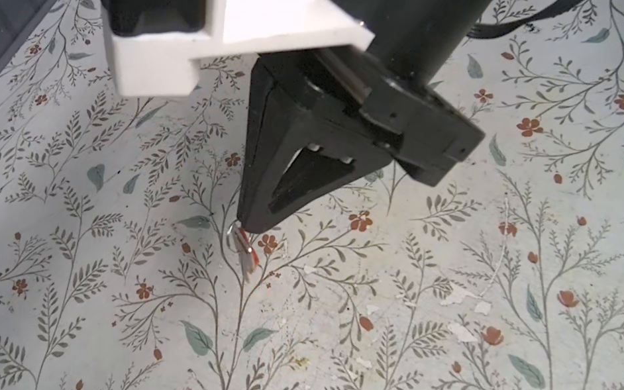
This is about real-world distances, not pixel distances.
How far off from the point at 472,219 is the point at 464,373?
0.112 metres

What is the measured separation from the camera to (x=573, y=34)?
0.481 meters

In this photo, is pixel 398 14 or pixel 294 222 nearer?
pixel 398 14

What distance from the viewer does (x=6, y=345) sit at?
0.310m

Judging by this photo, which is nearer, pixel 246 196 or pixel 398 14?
pixel 398 14

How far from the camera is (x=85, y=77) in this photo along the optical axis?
47.8 centimetres

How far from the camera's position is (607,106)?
43.1 cm

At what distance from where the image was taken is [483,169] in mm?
399

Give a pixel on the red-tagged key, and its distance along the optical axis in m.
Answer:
(247, 255), 0.356 m

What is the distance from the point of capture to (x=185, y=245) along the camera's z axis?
0.361m

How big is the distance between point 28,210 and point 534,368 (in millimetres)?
420

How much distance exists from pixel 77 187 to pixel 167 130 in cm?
10.3

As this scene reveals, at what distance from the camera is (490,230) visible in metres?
0.368

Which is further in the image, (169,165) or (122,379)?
(169,165)

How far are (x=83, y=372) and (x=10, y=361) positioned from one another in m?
0.065

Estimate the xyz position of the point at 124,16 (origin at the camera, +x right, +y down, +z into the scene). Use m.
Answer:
(-0.056, -0.050, 0.127)

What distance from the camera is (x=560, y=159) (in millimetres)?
403

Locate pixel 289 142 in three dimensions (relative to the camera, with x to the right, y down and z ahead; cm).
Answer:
(-1.1, -2.0, 19.0)
